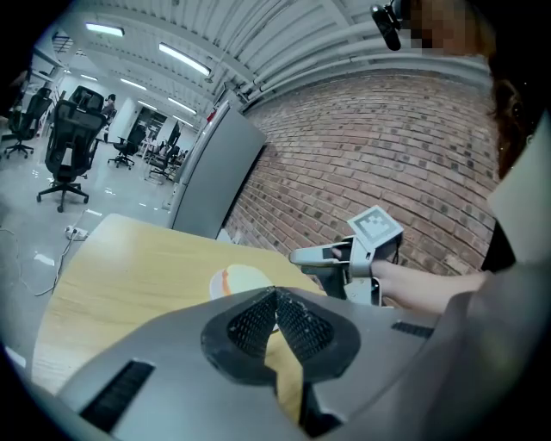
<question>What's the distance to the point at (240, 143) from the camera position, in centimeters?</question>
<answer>Approximately 116.9cm</answer>
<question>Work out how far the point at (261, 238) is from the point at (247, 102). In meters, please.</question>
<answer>Approximately 3.021m</answer>
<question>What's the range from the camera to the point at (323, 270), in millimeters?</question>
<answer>Approximately 218mm</answer>
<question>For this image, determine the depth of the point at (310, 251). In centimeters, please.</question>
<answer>Approximately 23.0cm</answer>
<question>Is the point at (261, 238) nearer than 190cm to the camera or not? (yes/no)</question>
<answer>Yes</answer>
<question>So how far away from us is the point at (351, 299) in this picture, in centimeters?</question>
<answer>Approximately 14.7cm</answer>
